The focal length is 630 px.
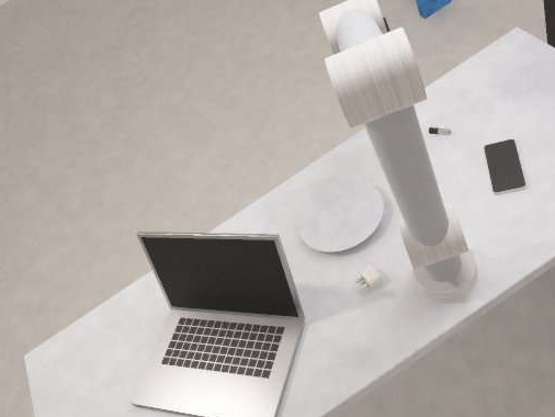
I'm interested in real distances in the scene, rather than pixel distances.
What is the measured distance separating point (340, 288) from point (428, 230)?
31.3 centimetres

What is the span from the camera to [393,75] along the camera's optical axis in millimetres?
742

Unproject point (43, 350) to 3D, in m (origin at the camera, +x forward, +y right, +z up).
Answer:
(1.526, -0.562, -0.342)

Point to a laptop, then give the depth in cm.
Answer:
(222, 327), 133.7 cm

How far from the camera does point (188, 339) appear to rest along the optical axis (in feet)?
4.440

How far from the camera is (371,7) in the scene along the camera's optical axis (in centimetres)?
108.9

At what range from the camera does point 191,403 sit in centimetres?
125.1

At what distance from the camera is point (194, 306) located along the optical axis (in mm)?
1387

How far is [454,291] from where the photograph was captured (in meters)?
1.149

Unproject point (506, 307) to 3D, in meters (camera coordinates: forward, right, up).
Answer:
(1.830, 0.678, -0.294)

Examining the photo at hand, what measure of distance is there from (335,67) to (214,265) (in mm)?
628

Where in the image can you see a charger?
(370, 277)

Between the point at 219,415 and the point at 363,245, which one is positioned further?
the point at 363,245

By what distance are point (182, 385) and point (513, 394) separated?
0.929m

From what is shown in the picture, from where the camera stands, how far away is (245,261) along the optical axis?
4.075 ft

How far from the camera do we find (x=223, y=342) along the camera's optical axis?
131.1 cm

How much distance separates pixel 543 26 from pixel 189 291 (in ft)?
6.321

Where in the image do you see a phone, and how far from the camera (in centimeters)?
[505, 167], 130.9 centimeters

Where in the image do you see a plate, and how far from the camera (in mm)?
(340, 215), 1413 mm

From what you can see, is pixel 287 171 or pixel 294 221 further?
pixel 287 171

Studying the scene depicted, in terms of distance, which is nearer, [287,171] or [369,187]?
[369,187]
